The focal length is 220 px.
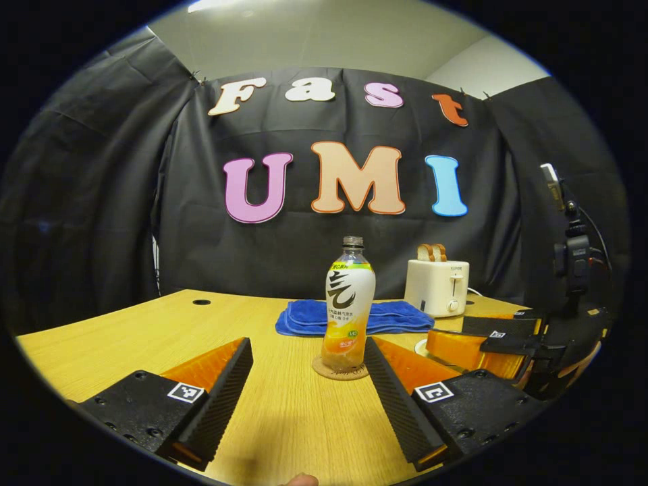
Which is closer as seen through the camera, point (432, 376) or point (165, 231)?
point (432, 376)

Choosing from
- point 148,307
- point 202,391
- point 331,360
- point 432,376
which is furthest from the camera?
point 148,307

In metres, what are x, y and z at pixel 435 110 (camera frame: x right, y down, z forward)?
(0.593, -0.783, 0.810)

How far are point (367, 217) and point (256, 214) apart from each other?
36.2 cm

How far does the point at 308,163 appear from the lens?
70.2cm

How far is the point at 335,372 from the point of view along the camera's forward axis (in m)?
0.220

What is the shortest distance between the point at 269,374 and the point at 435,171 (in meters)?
0.885

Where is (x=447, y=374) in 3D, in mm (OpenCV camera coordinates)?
(67, 77, 79)

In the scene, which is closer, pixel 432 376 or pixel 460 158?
pixel 432 376

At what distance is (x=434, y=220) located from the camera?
2.354 ft

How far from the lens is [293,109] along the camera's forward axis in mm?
723

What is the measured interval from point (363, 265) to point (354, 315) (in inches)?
2.50

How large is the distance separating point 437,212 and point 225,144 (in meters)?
0.846

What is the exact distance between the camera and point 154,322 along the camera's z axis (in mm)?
290

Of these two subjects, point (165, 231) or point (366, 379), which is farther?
point (165, 231)

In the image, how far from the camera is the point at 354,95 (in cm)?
75.4

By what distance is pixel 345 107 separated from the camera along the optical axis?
742 millimetres

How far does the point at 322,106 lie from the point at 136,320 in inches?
39.77

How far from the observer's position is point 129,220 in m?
0.498

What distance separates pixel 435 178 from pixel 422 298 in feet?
1.830

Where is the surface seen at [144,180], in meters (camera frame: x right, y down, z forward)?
(-0.631, -0.260, 0.537)

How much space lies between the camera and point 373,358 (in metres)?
0.119

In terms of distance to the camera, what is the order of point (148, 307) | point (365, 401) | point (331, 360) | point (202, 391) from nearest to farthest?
point (202, 391) → point (365, 401) → point (331, 360) → point (148, 307)
